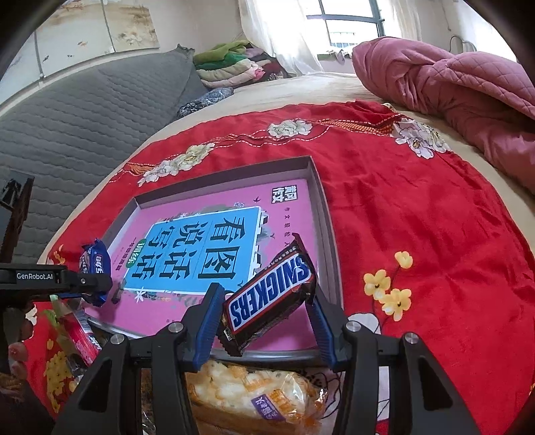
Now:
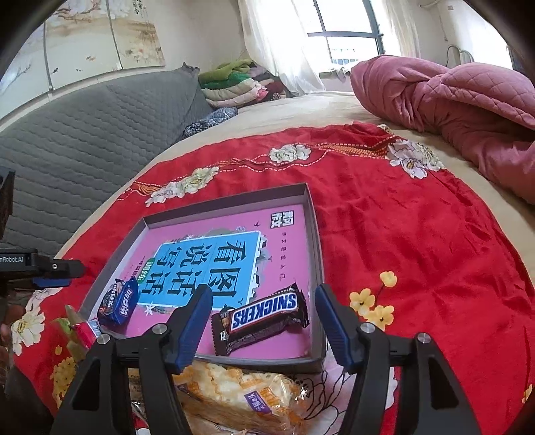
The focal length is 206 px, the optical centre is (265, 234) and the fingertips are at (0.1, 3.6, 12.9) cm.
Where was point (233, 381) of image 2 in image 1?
[236, 382]
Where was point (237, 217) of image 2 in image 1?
[234, 192]
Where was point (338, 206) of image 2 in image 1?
[345, 181]
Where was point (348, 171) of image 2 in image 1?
[353, 147]
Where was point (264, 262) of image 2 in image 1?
[266, 240]
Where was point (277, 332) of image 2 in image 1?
[283, 319]
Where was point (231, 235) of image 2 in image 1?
[228, 211]
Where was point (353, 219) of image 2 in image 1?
[362, 194]
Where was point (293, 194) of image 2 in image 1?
[295, 168]
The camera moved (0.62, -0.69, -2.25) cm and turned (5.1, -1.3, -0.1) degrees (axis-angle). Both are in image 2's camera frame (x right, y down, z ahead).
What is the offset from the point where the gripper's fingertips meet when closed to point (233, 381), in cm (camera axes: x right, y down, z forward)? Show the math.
Same point in image 1: (236, 382)
Lens distortion: too large to triangulate
Depth by eye ≈ 9.6 cm
Right of the camera ≈ -1.9 cm
Down from the camera ≈ 8.5 cm
From the fingertips = (right, down, depth) - fingertips = (-1.9, 8.5, 9.6) - (0.1, 3.6, 12.9) = (-2.0, 4.9, -3.3) cm
Would the fingertips close on that exact spot? no
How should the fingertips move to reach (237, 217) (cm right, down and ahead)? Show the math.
Same point in image 1: (234, 192)
Lens distortion: small
With the camera's turn undone = (234, 192) rotated by (-5.1, 1.3, 0.1) degrees = (239, 211)
Parallax in y = 211 - 217 = -6 px, too small to triangulate
Depth by eye ≈ 30.3 cm
Right of the camera = (x - centre x) · depth / focal length = (237 - 265) · 30.3 / 206 = -4.1 cm
Down from the camera = (y - centre y) · depth / focal length = (217 - 234) · 30.3 / 206 = -2.5 cm
From the fingertips = (right, down, depth) - fingertips = (-4.1, -2.5, 30.3) - (0.1, 3.6, 12.9) = (-4.2, -6.1, 17.4) cm
Would the fingertips close on that exact spot? no
